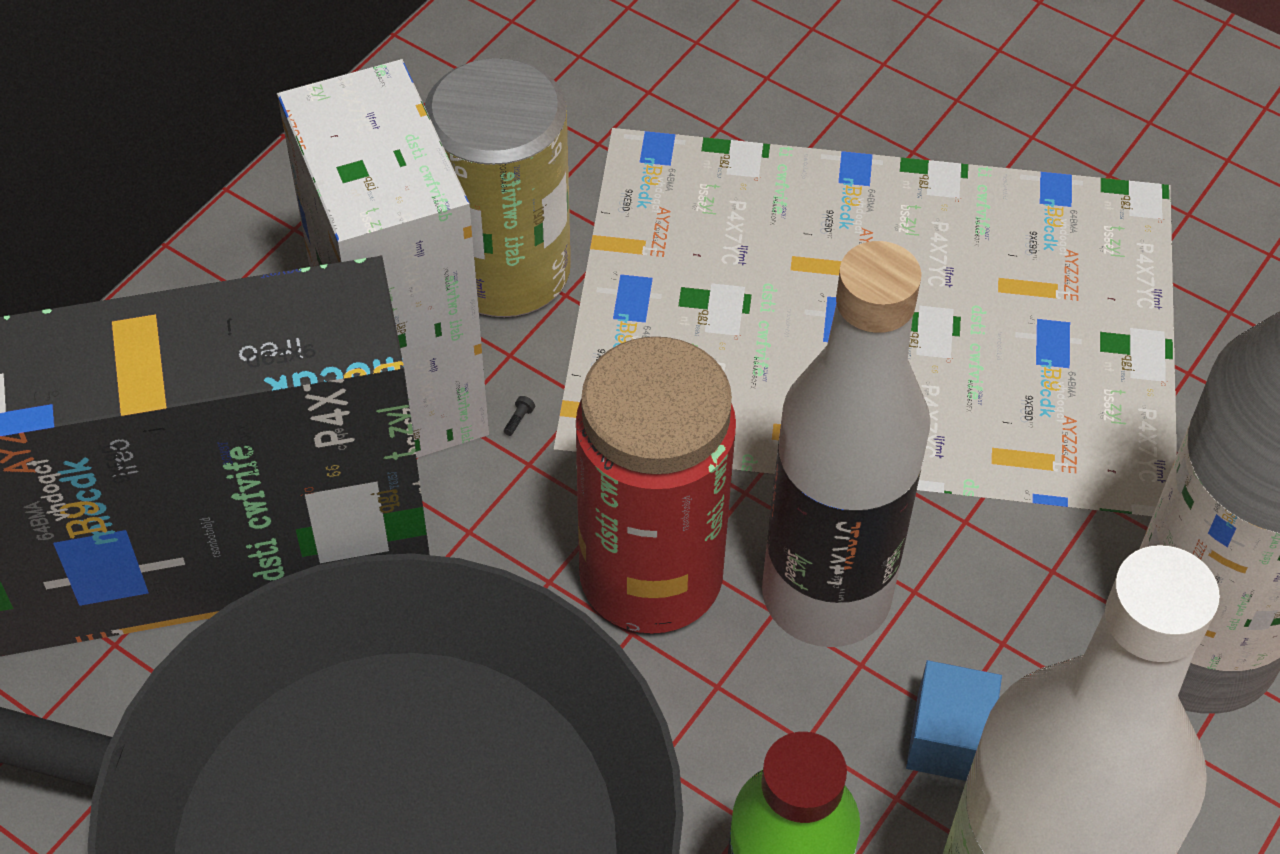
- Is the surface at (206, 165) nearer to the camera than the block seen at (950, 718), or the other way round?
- the block seen at (950, 718)
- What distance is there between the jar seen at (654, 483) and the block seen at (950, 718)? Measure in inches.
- 6.6 in
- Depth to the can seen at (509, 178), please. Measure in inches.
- 37.7 in
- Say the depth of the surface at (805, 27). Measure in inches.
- 45.9 in
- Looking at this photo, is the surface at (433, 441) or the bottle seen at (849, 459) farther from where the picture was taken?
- the surface at (433, 441)
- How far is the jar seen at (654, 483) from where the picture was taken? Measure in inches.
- 33.1 in
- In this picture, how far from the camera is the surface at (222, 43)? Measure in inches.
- 51.4 in
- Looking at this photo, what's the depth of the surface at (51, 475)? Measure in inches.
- 32.8 in
